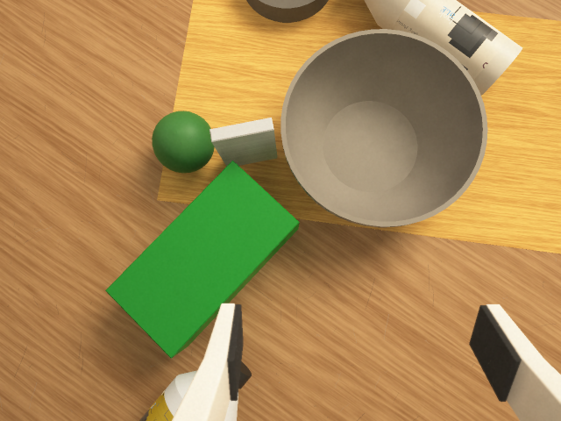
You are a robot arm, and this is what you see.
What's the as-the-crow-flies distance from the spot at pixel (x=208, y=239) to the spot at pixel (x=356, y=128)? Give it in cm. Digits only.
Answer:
18.2
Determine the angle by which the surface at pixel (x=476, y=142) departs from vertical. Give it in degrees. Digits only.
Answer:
5
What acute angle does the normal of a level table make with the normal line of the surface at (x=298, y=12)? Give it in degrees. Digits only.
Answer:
90
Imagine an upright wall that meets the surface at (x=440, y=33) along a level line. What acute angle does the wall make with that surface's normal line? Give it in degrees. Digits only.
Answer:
38
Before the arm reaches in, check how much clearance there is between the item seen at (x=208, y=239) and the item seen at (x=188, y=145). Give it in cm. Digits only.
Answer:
2.5
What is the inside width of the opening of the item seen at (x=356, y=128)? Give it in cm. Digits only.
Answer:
16.3
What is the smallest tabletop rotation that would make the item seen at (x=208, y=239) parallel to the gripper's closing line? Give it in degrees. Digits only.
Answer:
47
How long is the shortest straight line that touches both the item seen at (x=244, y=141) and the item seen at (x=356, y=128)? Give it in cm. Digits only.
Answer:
0.5
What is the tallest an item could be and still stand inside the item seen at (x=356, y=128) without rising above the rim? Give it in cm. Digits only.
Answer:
6.0
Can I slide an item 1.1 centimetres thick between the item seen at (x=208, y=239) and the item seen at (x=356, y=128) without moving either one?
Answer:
Yes.
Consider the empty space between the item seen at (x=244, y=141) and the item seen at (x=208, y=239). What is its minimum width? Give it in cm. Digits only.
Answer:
1.0
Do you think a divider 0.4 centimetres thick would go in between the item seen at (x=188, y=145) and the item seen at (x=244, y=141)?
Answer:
Yes.
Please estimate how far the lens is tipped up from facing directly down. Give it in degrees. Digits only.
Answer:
8
